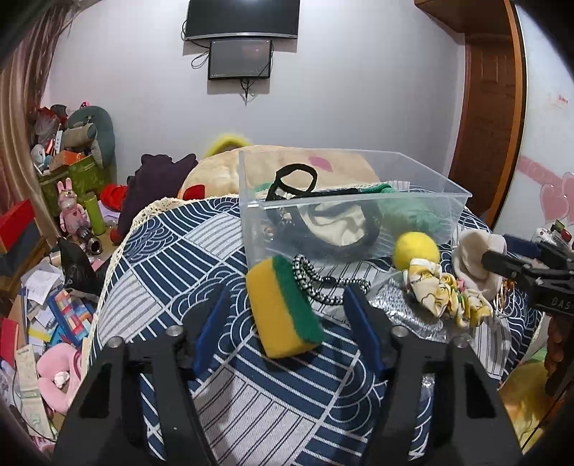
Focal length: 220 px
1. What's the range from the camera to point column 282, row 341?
11.4 cm
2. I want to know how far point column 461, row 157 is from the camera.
160.2 cm
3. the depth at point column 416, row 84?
133.5 cm
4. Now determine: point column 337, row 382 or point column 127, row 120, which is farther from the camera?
point column 127, row 120
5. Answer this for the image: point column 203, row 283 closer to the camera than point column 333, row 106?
yes
